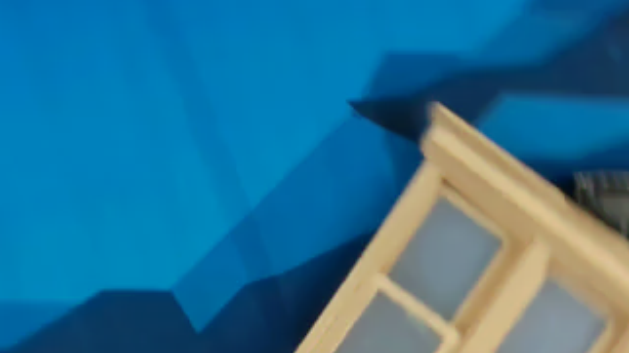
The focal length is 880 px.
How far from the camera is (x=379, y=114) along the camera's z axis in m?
0.419

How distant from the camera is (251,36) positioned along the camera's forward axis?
0.408 m

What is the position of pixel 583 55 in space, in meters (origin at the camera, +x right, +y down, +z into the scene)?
(0.129, -0.059, 0.434)

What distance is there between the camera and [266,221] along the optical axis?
412mm

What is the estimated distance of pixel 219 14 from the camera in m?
0.406

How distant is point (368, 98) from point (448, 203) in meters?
0.063

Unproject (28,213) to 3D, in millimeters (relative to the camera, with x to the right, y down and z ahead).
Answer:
(-130, 17, 395)

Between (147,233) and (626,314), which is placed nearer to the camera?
(147,233)

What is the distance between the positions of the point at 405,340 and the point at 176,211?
0.402ft

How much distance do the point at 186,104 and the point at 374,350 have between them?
144mm

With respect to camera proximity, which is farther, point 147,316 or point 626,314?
point 626,314

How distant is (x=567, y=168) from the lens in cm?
43.4

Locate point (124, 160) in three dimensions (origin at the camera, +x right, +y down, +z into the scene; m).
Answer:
(-0.087, -0.007, 0.401)

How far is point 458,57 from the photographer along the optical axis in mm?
425

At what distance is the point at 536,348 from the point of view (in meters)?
0.430

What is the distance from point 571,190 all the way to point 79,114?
0.774ft

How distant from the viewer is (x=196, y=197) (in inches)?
16.01

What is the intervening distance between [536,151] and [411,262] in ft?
0.268

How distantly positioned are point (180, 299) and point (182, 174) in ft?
0.190

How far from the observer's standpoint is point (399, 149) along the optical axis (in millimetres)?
421
